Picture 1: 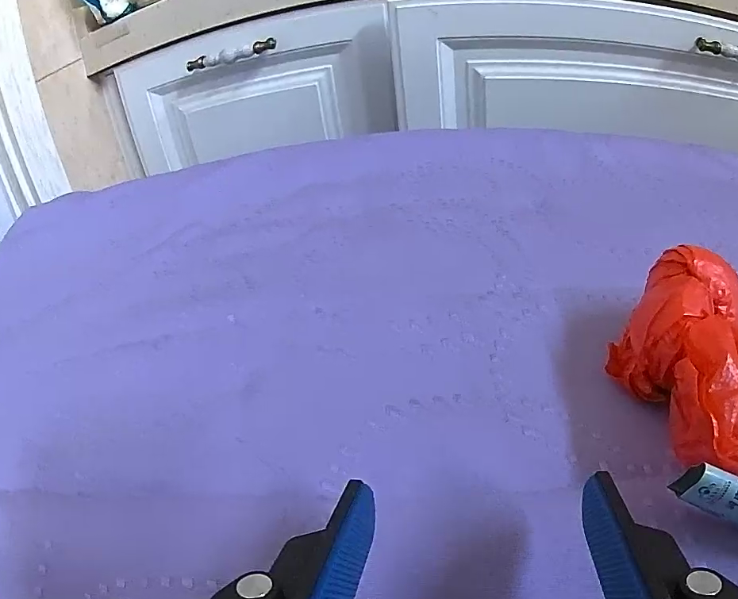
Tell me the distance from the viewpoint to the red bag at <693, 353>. Estimated at 0.119 m.
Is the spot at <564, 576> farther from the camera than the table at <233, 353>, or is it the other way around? The table at <233, 353> is further away.
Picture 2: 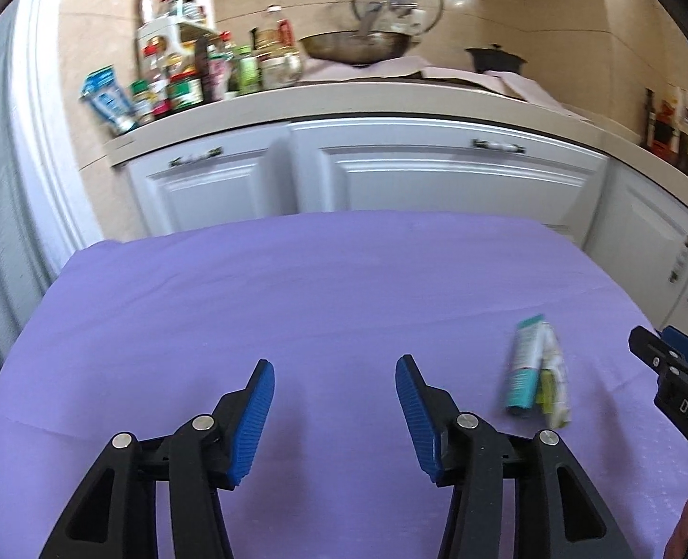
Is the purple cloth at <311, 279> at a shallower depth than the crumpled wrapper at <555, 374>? no
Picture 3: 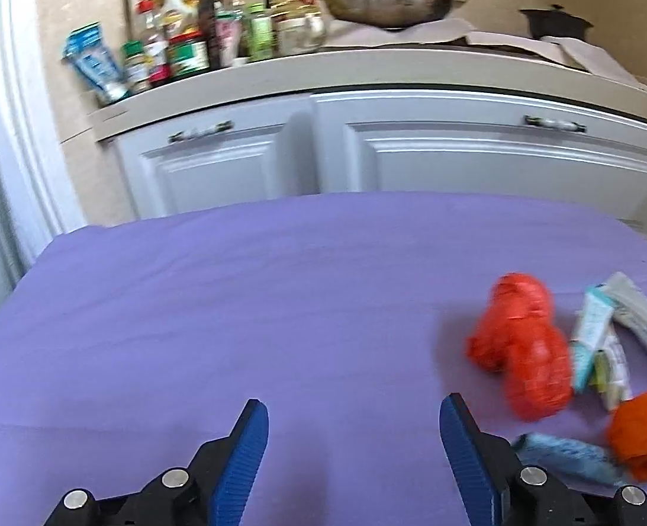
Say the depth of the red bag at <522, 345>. Approximately 0.153 m.
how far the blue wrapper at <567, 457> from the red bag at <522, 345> Close to 0.060 m.
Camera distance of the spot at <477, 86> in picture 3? 0.504 m.
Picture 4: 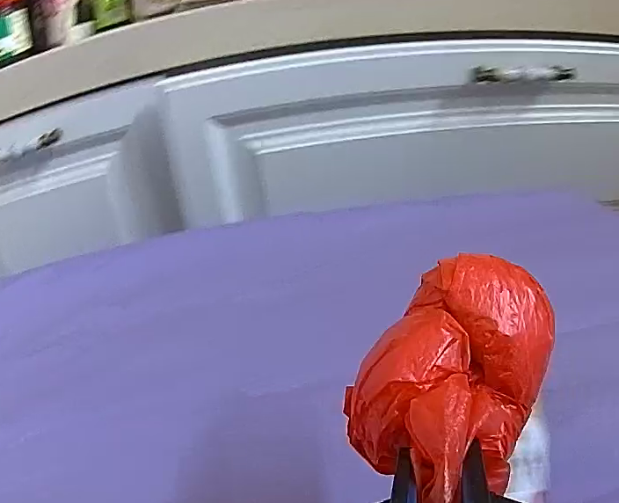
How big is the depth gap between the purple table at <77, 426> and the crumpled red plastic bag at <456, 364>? I'd say 0.140 m.
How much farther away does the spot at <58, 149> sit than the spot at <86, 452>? Around 0.362 m deeper.
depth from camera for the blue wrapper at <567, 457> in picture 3 It's about 0.117 m away.
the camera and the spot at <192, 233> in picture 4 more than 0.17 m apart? yes
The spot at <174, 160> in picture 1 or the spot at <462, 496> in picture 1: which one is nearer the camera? The spot at <462, 496> in picture 1, I think.
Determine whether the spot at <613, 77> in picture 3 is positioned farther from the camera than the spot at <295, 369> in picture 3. yes
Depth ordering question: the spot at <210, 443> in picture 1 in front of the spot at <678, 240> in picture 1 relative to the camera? yes
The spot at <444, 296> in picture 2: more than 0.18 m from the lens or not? yes
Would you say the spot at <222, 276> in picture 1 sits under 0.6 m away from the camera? yes
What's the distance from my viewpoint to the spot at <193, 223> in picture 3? It's 0.386 m away.
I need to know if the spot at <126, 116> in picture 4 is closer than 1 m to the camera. yes
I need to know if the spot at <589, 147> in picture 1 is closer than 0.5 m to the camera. yes
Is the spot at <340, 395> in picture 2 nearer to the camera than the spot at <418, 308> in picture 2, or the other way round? The spot at <340, 395> in picture 2 is closest.
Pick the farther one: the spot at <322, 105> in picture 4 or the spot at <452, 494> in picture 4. The spot at <322, 105> in picture 4 is deeper.
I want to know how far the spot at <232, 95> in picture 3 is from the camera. 0.546 m, roughly.
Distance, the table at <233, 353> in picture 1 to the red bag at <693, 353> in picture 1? I get 0.178 m.
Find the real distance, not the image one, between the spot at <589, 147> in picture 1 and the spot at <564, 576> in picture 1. Estimated: 0.290 m.
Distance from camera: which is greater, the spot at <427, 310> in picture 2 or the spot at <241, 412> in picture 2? The spot at <427, 310> in picture 2 lies farther out.
